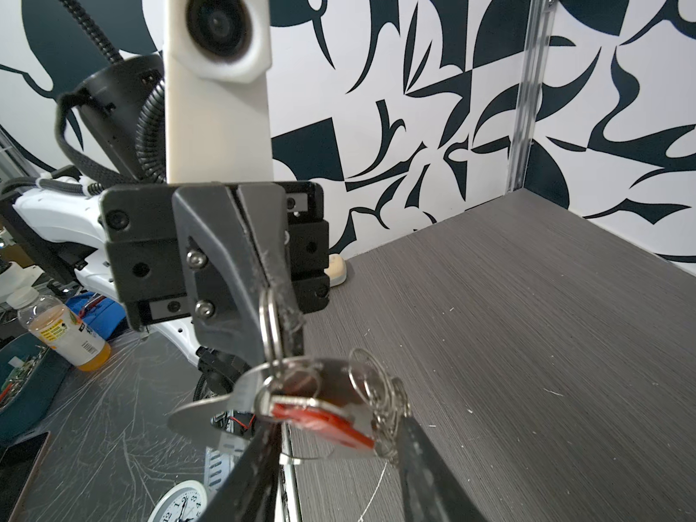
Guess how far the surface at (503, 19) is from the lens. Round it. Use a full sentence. In camera coordinates, the surface at (503, 19) has a depth of 62 centimetres.
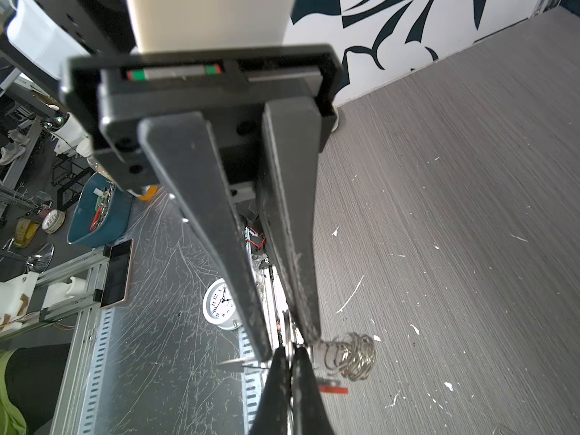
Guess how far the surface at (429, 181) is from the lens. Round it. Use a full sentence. In camera coordinates, the surface at (429, 181) has a depth of 47 centimetres.
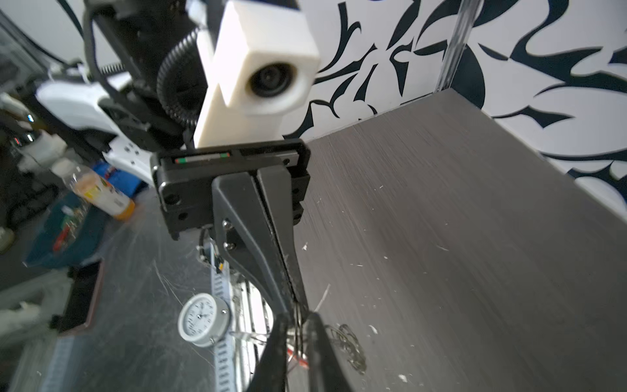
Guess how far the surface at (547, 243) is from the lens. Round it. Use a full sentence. In camera coordinates, the surface at (547, 243) has a depth of 43 centimetres.
